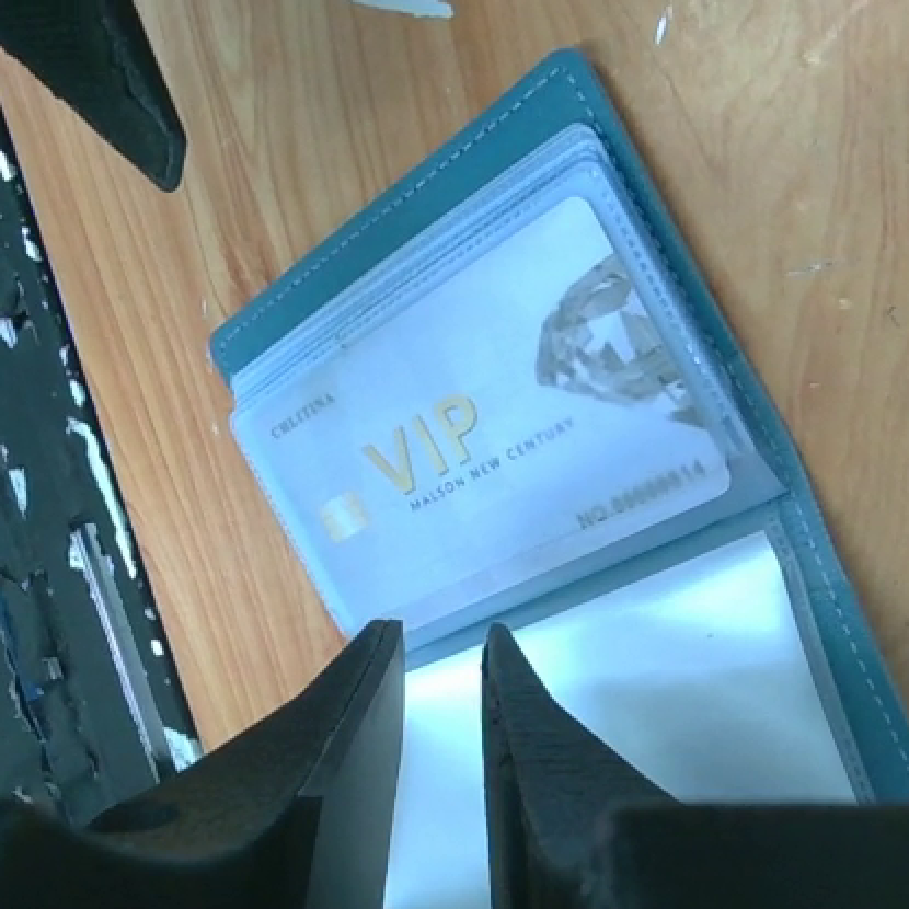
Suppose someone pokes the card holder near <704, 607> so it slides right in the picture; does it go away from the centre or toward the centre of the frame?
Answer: away from the centre
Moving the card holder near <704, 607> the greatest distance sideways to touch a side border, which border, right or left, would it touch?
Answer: left
